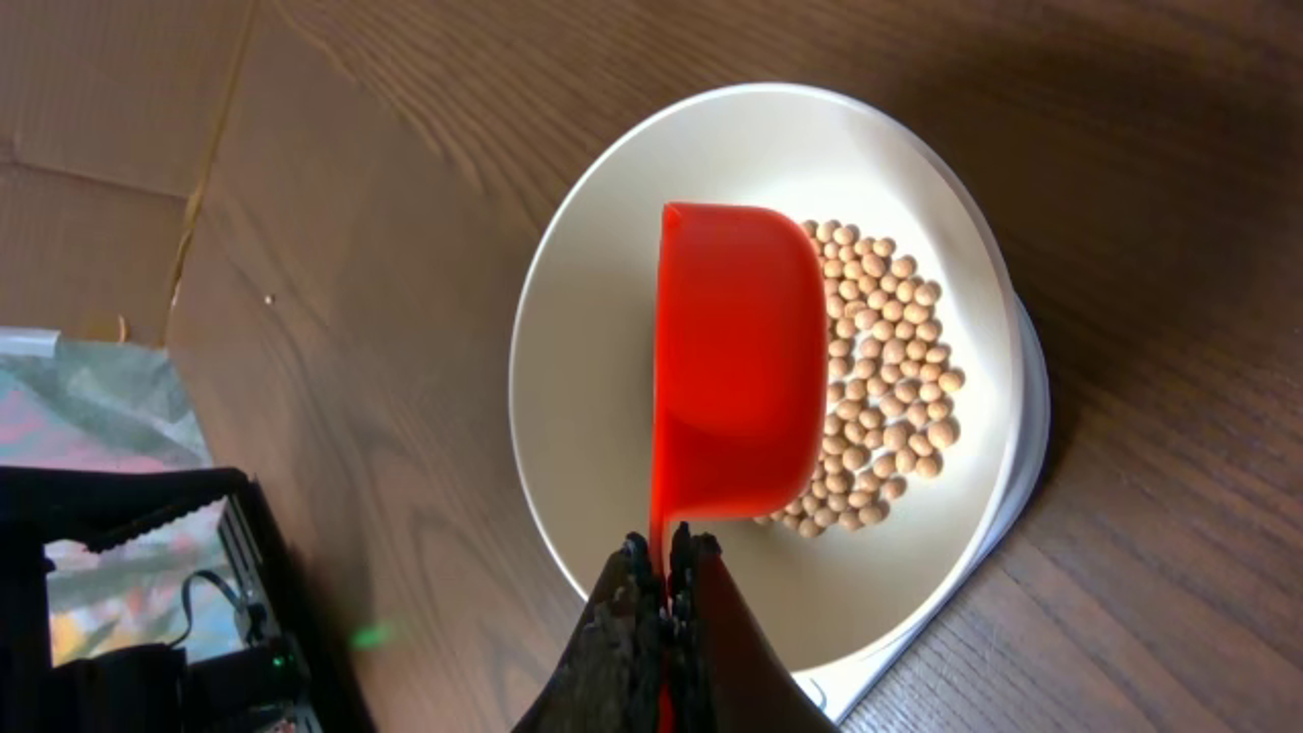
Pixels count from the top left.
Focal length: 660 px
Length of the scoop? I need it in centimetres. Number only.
4.9
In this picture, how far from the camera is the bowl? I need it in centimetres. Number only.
20.4
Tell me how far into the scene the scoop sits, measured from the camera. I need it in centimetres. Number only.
9.9
